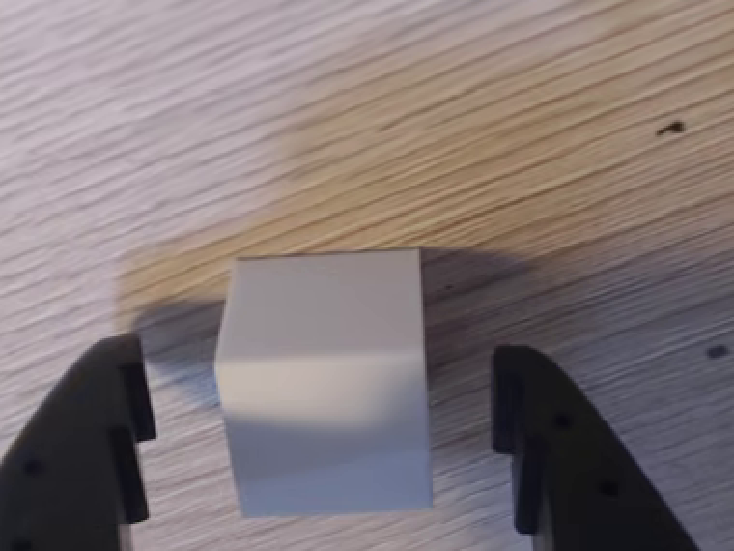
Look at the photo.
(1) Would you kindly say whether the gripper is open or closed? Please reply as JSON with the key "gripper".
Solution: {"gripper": "open"}
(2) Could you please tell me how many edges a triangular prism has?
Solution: Nine edges
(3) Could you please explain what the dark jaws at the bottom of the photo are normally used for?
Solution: They are normally used for grasping and holding objects.
(4) Kindly provide the distance between the wooden table at x=711, y=76 and point x=640, y=161. In inches, please. Return JSON.
Solution: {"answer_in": 0.7}
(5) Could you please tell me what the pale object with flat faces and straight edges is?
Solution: A white block
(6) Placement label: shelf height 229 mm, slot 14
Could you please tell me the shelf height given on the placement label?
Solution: The shelf height is 229 mm.
